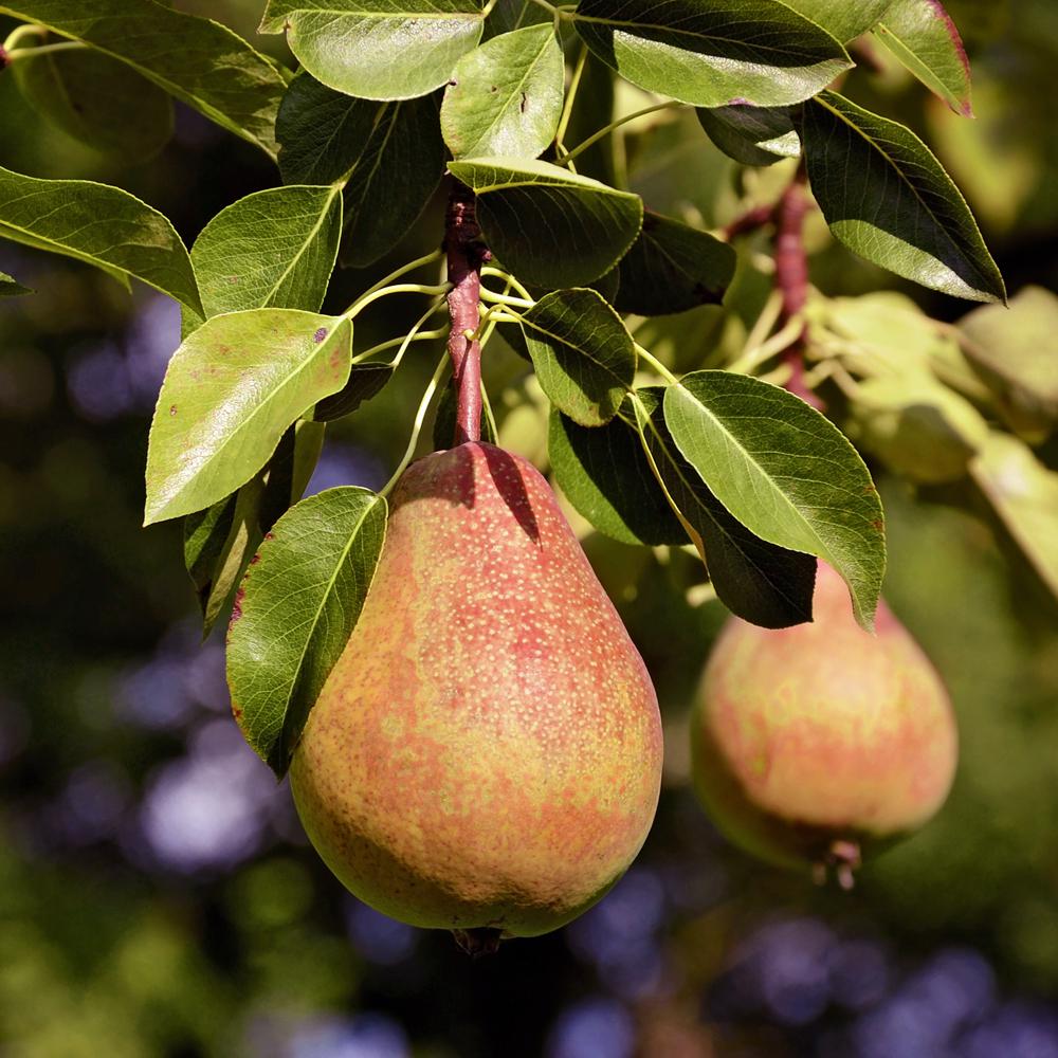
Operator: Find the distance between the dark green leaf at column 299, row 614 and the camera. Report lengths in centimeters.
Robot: Roughly 39.7 cm
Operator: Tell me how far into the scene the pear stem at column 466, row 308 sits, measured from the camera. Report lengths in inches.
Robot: Roughly 16.4 in
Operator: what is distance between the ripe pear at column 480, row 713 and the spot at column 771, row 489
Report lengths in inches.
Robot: Roughly 2.8 in
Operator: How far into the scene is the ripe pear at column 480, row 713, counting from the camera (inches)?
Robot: Roughly 15.4 in
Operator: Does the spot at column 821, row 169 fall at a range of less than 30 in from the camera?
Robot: Yes
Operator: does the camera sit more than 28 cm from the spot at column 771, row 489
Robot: Yes
